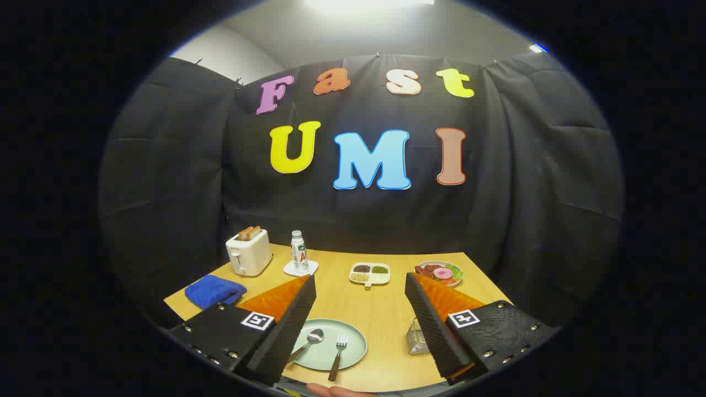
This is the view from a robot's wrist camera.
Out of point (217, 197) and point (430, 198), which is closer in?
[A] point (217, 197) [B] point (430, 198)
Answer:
[B]
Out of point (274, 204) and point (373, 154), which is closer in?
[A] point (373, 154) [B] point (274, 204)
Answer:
[A]
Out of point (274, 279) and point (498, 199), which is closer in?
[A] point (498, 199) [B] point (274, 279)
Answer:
[B]
